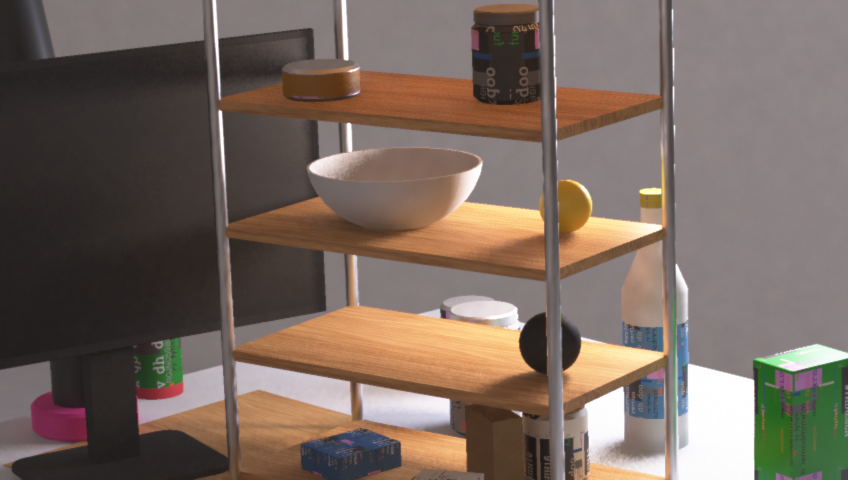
Using depth, how far is the bottle located at column 649, row 338 from the ball located at column 571, row 206 in m? No need to be exact. Digits only.
0.3
Looking at this photo, what's the depth of the spot at pixel column 144, row 365 in m? No need to be exact. Digits only.
3.1
Looking at this photo, is the spot at pixel column 763, row 39 or the ball located at column 571, row 206 farther from where the picture was taken?
spot at pixel column 763, row 39
Depth estimate for the bottle located at column 649, row 338, please. Use m. No need to be exact. Digits only.
2.8
What distance is the box located at column 351, row 455 from the camera at in m? No need to be exact. Digits only.
2.7
Depth reading at the spot at pixel column 585, row 210 in m? No need to be exact. Digits only.
2.6
How far away from the viewer does the spot at pixel column 149, row 319 sit in m? No need to be exact. Digits only.
2.8
The spot at pixel column 763, row 39 to the box located at column 351, row 455, how far in m? No need to be exact. Digits only.
3.4
